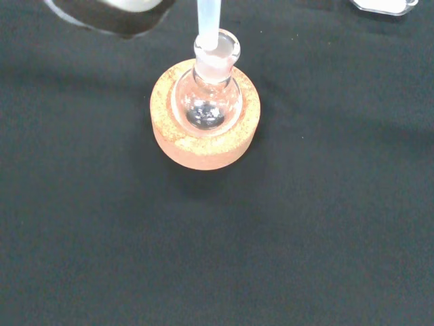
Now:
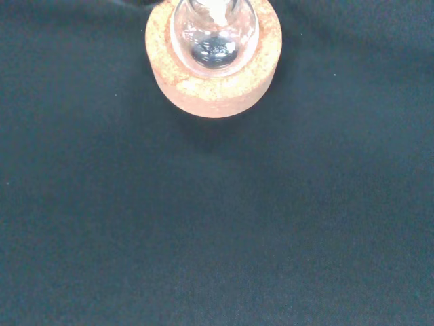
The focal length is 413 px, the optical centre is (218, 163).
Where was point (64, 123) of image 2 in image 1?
[75, 171]
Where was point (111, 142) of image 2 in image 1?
[115, 188]
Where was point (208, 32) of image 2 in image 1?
[202, 101]
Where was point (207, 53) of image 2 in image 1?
[200, 117]
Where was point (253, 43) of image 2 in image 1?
[238, 111]
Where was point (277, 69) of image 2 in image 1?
[255, 131]
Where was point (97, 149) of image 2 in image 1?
[102, 194]
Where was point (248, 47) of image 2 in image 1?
[233, 113]
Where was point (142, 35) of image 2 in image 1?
[147, 102]
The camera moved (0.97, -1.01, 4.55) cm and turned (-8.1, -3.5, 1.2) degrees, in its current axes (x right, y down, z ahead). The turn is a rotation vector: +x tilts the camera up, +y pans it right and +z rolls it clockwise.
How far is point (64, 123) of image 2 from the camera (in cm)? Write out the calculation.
Same point in image 1: (75, 171)
Lens distortion: small
With the camera's turn undone = (75, 171) rotated by (8.1, 3.5, -1.2) degrees = (101, 115)
Parallax in x = 101 - 64 = 37 px
Pixels from centre = 101 - 218 = -117 px
Depth = (focal length · move right - pixels from centre · move ahead) / parallax = (413 · 0.97 - (-117) · 4.55) / 37 = (400.61 - (-532.35)) / 37 = 932.96 / 37 = 25.2 cm
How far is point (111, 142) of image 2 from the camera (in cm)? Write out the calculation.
Same point in image 1: (115, 188)
Lens distortion: small
With the camera's turn undone = (115, 188) rotated by (8.1, 3.5, -1.2) degrees = (141, 131)
Parallax in x = 141 - 111 = 30 px
Pixels from centre = 141 - 218 = -77 px
Depth = (focal length · move right - pixels from centre · move ahead) / parallax = (413 · 0.97 - (-77) · 4.55) / 30 = (400.61 - (-350.35)) / 30 = 750.96 / 30 = 25.0 cm
